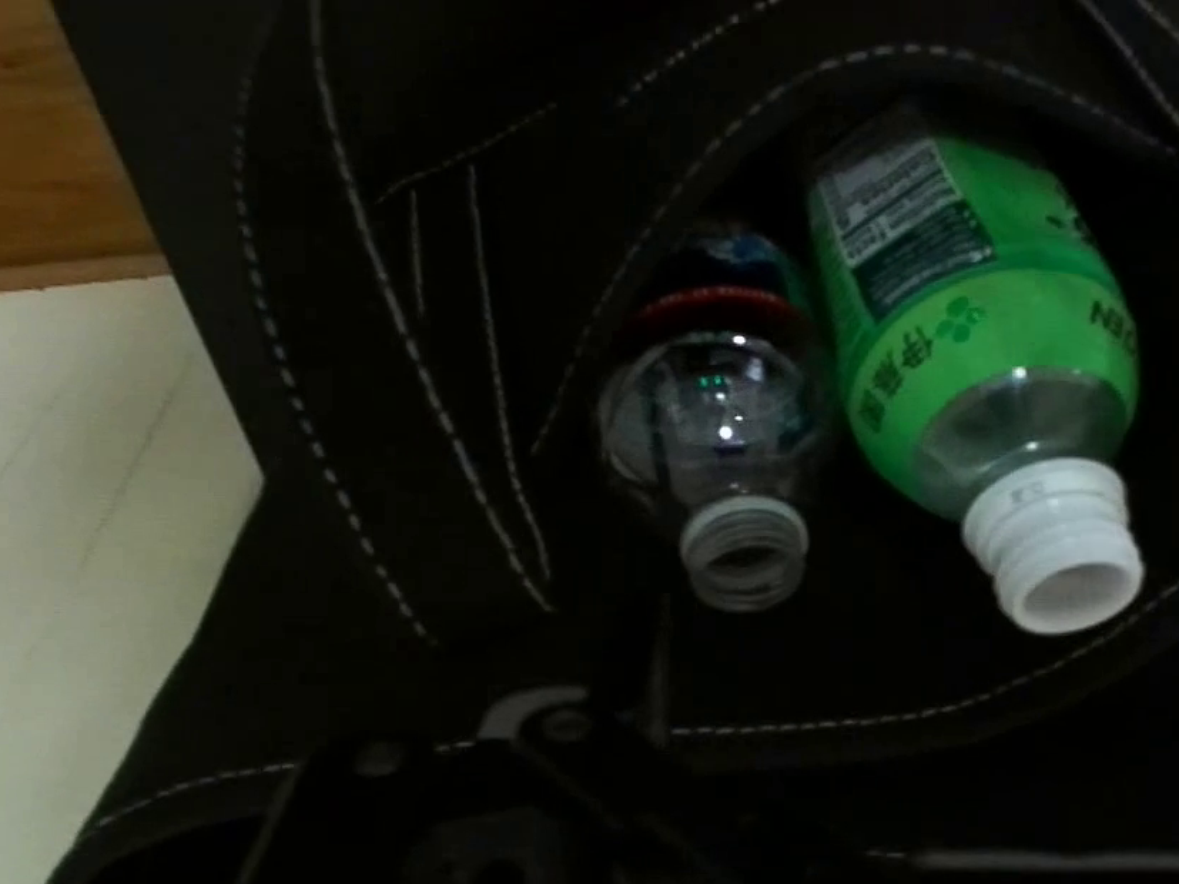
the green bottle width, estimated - 2.4 inches.
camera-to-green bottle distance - 8.3 inches.
